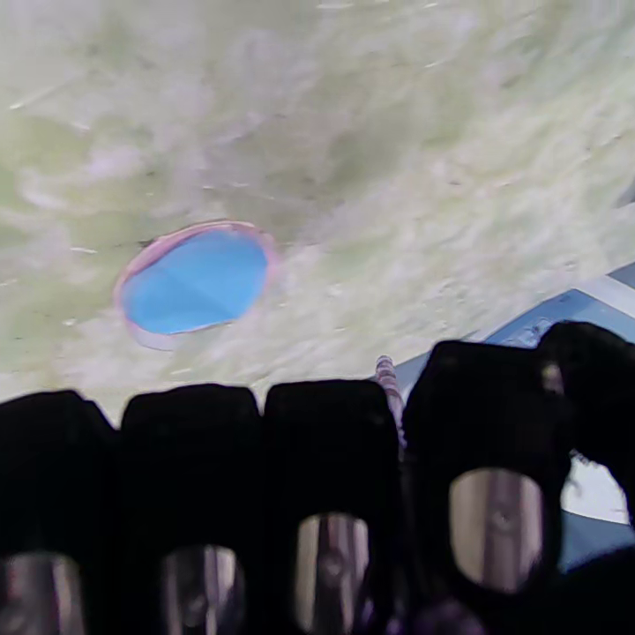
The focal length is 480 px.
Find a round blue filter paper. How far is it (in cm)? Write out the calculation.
Pixel: (198, 287)
Endpoints: (121, 302), (268, 262)
Size in the image = √((268 - 121)² + (302 - 262)²) = 152 px
Physical size ≈ 7.9 cm
Depth = focal length · physical size / size in the image = 480 · 7.9 / 152 = 24.9 cm
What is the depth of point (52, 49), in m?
0.139
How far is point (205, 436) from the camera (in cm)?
8.2
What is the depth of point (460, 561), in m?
0.071
